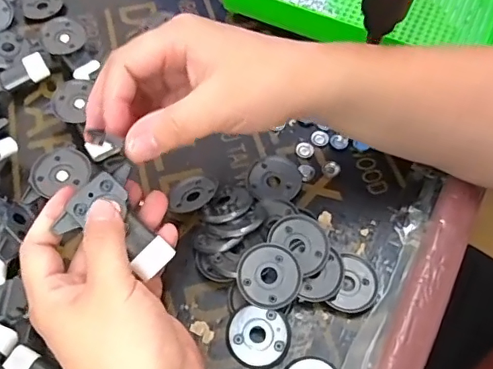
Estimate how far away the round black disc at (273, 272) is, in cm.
34.2
